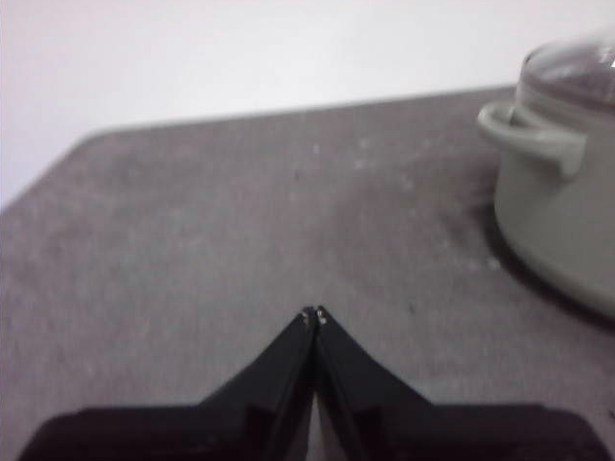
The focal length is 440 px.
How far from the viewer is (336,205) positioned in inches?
17.96

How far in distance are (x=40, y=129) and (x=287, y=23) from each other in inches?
17.84

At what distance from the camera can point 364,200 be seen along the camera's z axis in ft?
1.504

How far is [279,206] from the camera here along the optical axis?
46.6cm

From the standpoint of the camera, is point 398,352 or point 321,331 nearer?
point 321,331

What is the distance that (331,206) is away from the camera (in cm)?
45.5

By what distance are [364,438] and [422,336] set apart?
24.3 cm

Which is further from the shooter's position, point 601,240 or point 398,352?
point 398,352

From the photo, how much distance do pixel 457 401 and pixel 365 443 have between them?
0.212 m

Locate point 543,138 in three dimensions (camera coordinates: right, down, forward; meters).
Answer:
(0.130, -0.051, 0.242)

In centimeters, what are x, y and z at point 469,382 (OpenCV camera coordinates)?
(9.6, 9.0, 26.1)

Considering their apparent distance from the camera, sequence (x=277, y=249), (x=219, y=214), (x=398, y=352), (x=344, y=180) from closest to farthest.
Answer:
(x=398, y=352) < (x=277, y=249) < (x=219, y=214) < (x=344, y=180)

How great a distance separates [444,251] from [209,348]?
204 millimetres

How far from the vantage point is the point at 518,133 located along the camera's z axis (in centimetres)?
24.8

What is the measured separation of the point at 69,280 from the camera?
38.9 centimetres

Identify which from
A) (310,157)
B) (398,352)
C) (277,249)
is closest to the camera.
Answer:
(398,352)

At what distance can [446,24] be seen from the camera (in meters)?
0.730

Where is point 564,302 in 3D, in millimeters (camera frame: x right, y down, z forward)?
(179, 50, 306)

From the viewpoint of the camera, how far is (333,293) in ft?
1.116

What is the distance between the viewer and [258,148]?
61.7 centimetres

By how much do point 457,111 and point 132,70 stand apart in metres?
0.521

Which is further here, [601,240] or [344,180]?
[344,180]

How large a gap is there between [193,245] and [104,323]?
0.353 ft
